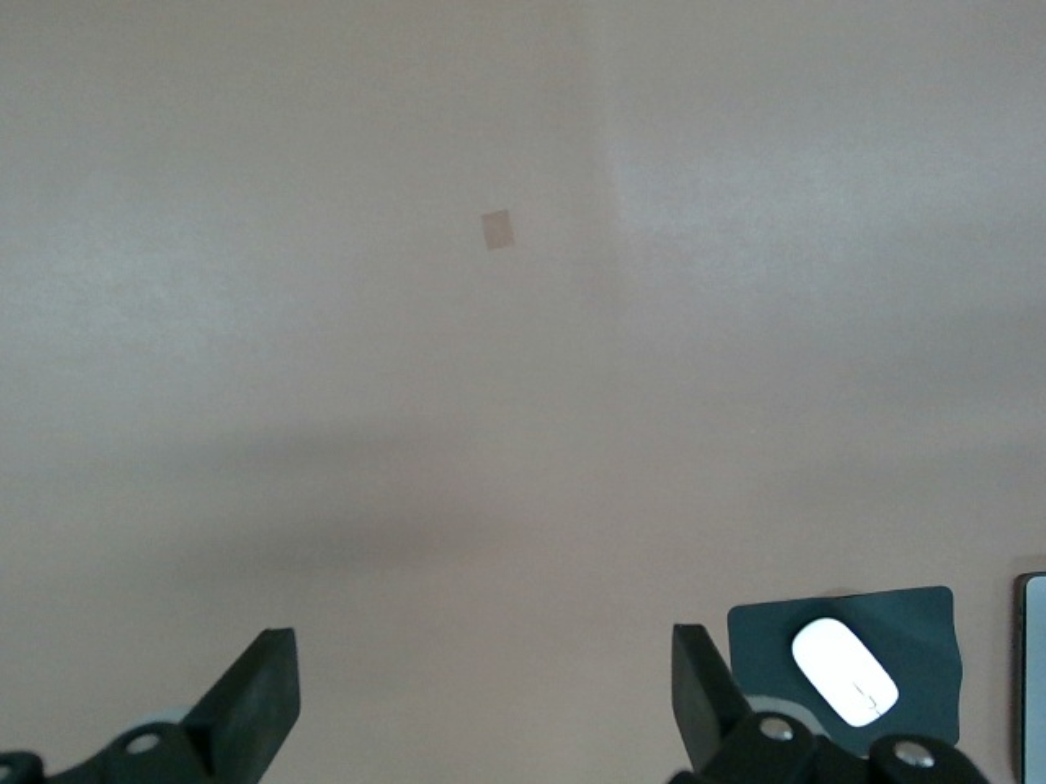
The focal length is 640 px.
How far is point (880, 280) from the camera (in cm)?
53.7
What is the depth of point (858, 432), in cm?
55.4
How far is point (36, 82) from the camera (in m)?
0.52
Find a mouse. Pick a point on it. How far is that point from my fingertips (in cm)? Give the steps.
Where the fingertips would meet: at (488, 638), depth ≈ 16.4 cm
Mouse: at (845, 675), depth ≈ 56.3 cm
Ahead = object depth - fingertip depth = 56.3 - 16.4 = 39.9 cm
Right of the fingertips ≈ 29.5 cm
Down from the fingertips ≈ 18.6 cm
Straight-line distance = sqrt(ahead^2 + right^2 + down^2) = sqrt(39.9^2 + 29.5^2 + 18.6^2) = 53.0 cm
